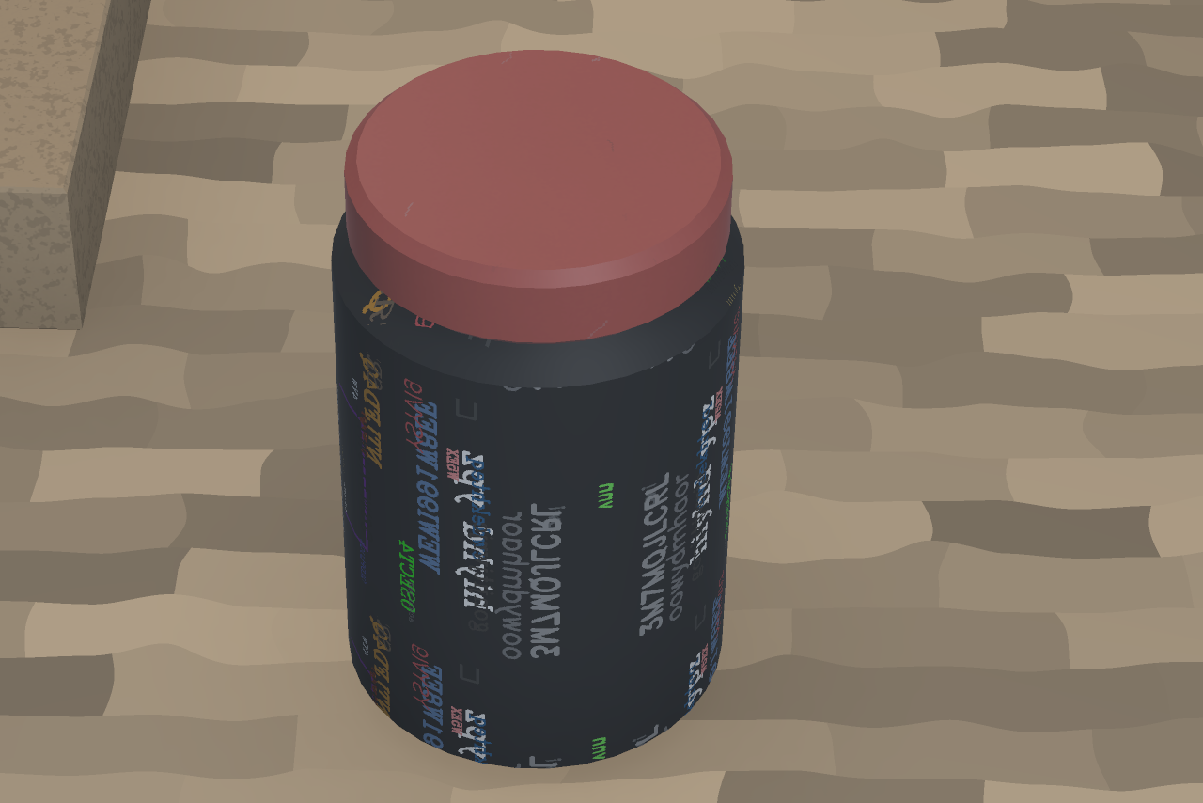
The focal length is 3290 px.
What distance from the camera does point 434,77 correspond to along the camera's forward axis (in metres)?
0.544

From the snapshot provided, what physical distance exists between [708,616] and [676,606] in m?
0.015

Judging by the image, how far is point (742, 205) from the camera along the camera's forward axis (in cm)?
70.6

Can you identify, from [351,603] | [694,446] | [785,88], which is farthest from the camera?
[785,88]

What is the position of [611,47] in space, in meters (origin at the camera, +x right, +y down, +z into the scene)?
(0.002, -0.081, 0.749)

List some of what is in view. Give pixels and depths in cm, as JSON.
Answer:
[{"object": "jar", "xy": [537, 404], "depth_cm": 51.8}]

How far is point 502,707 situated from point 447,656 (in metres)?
0.014

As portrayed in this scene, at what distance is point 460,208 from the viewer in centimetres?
51.8

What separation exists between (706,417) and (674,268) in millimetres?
35

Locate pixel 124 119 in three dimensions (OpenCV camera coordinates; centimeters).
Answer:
(-10.5, -6.2, 72.1)

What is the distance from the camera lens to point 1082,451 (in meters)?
0.648

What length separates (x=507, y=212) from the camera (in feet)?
1.696

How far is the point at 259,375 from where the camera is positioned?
0.661 m

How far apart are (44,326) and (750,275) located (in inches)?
5.75

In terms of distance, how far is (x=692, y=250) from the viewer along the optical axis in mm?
516

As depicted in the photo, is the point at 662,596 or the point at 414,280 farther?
the point at 662,596

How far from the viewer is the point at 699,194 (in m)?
0.522

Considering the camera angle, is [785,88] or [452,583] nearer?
[452,583]
